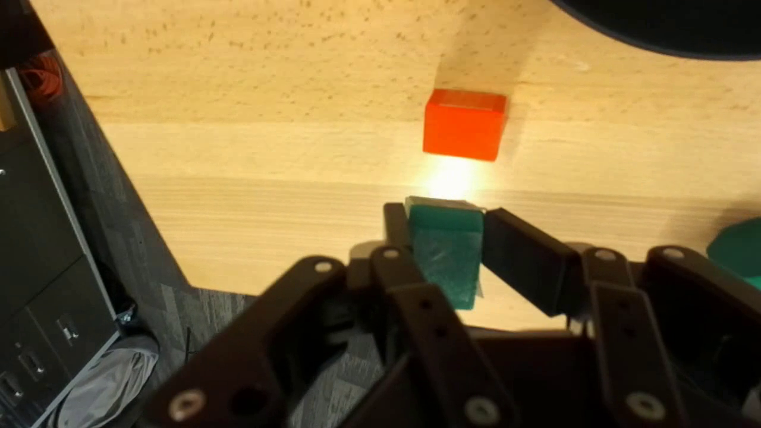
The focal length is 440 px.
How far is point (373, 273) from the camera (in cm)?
11.8
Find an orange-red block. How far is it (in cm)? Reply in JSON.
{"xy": [466, 115], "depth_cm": 20.6}
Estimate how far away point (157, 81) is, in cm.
27.1
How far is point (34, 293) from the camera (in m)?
1.55
